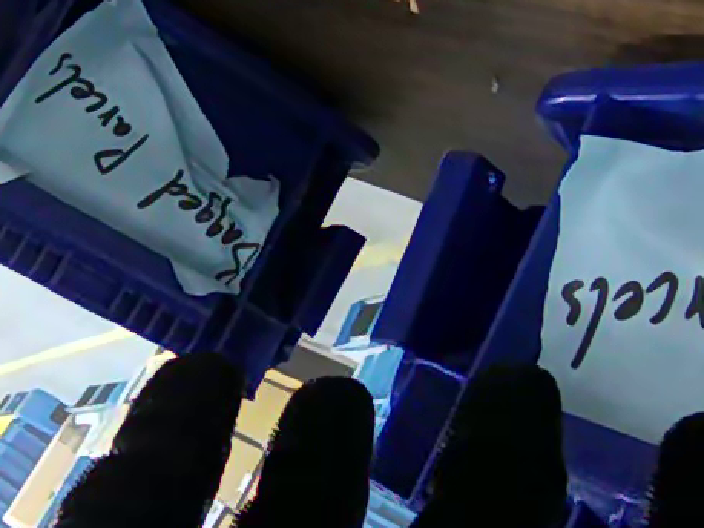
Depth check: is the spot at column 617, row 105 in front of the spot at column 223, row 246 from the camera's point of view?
Yes.
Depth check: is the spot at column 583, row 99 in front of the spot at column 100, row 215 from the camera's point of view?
Yes.
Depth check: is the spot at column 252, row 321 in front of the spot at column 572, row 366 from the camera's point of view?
No.
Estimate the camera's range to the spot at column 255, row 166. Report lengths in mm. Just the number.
378
